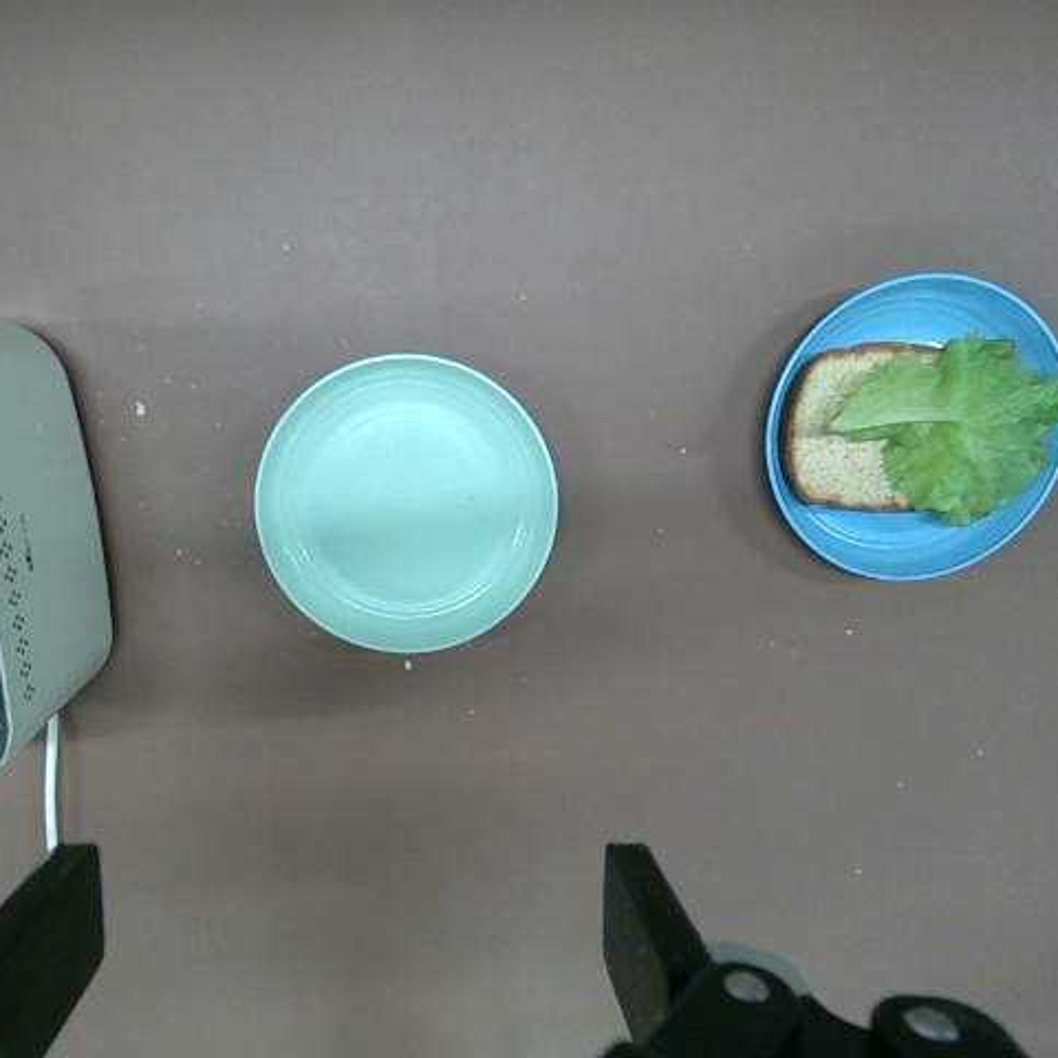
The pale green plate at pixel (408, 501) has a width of 20.1 cm.
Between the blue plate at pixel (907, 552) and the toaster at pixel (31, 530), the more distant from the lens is the blue plate.
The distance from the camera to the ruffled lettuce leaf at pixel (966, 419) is 54.1 cm.
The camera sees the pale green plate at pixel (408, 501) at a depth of 57.9 cm.
